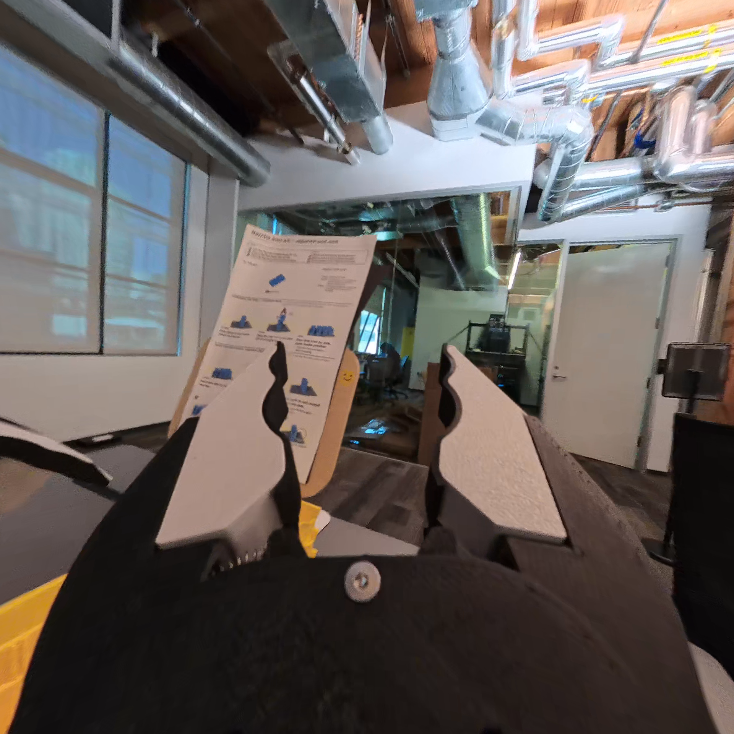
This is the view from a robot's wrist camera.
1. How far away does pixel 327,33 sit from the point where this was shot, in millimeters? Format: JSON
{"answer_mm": 1703}
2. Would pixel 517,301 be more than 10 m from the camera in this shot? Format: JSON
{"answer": false}
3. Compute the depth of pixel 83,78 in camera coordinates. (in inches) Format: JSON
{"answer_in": 92.1}
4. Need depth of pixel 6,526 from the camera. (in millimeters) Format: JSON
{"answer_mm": 488}
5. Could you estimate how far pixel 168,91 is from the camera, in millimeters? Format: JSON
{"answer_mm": 2214}
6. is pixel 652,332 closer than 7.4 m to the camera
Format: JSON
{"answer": true}
